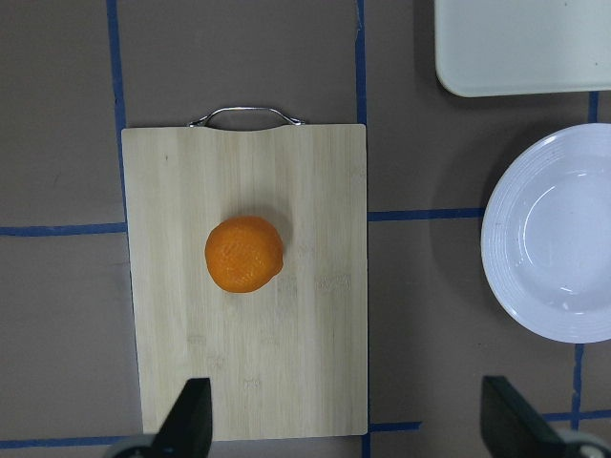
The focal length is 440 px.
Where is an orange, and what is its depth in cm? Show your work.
Pixel: (242, 252)
Edges: (206, 261), (282, 246)
Size in pixels = sqrt((282 - 206)**2 + (261 - 246)**2) = 77 px
Real size ~ 7.0 cm
Depth = focal length * real size / size in pixels = 440 * 7.0 / 77 = 40.0 cm
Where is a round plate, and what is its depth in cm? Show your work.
Pixel: (546, 229)
Edges: (546, 137), (546, 337)
Size in pixels = 337 - 137 = 200 px
Real size ~ 20.3 cm
Depth = focal length * real size / size in pixels = 440 * 20.3 / 200 = 44.7 cm
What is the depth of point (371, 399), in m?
0.490
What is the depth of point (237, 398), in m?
0.475
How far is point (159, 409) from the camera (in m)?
0.474
